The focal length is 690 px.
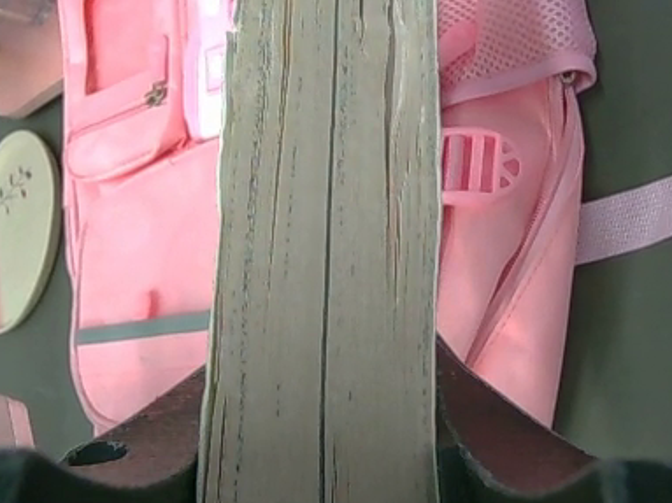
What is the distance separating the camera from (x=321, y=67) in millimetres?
97

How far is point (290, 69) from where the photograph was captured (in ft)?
0.316

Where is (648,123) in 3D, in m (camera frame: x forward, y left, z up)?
(0.291, -0.136, 0.056)

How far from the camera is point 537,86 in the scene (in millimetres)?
278

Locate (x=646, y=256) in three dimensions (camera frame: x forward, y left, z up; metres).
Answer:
(0.286, -0.131, -0.002)

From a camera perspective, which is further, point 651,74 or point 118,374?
point 118,374

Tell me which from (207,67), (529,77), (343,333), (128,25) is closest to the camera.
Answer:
(343,333)

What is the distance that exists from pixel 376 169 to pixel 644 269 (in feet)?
0.757

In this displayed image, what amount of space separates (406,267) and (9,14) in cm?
73.2

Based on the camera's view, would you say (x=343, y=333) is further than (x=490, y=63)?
No

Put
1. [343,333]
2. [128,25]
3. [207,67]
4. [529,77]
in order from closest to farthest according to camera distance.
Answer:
[343,333] < [529,77] < [207,67] < [128,25]

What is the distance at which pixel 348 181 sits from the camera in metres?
0.092

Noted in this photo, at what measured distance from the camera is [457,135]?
0.927ft

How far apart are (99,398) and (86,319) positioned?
35.6 cm

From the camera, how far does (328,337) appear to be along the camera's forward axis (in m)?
0.087

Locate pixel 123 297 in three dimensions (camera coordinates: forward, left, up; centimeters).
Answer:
(40.9, 12.4, -2.7)

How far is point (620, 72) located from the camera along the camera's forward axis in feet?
0.991

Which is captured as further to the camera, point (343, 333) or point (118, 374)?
point (118, 374)

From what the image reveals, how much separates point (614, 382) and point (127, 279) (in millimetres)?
272

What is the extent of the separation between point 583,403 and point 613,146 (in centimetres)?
23.6

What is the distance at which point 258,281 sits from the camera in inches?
3.49

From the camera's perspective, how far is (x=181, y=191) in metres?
0.386

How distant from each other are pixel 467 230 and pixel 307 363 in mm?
205
